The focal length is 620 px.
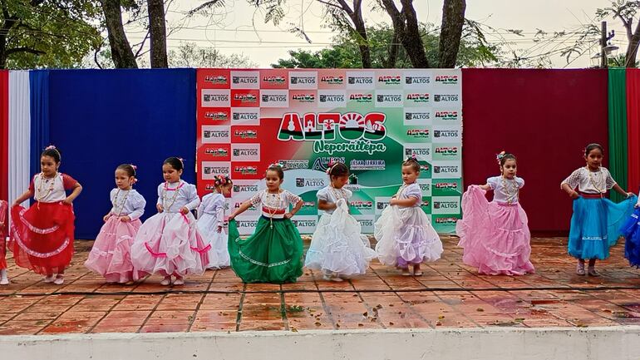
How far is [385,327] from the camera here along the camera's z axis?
436cm

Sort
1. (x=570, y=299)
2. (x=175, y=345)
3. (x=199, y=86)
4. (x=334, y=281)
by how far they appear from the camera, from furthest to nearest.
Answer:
(x=199, y=86) > (x=334, y=281) > (x=570, y=299) > (x=175, y=345)

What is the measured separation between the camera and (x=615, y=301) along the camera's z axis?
5270 millimetres

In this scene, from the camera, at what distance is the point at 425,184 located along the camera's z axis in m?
9.77

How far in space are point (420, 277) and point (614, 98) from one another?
5559 mm

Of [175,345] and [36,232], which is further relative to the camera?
[36,232]

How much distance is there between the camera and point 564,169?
33.0 ft

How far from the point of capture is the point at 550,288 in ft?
19.2

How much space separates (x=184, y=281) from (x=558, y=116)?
678 centimetres

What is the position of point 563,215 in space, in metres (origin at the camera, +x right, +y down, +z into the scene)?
(3.98, 0.58, 10.08)

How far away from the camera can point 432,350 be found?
3.95 metres

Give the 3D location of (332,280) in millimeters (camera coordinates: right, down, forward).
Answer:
(133, 1039, 6391)

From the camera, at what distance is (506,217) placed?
6.81 m

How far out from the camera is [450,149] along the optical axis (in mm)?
9805

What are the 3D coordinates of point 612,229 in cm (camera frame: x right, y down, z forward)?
(314, 53, 663)

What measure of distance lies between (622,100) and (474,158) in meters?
2.61

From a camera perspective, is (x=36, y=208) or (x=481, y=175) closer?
(x=36, y=208)

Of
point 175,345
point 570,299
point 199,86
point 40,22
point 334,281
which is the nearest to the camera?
point 175,345

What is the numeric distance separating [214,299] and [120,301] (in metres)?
0.80

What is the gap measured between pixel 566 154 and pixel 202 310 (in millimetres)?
7270

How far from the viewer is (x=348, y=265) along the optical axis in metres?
6.29

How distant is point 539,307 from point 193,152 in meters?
6.16

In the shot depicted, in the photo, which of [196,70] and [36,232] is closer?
[36,232]
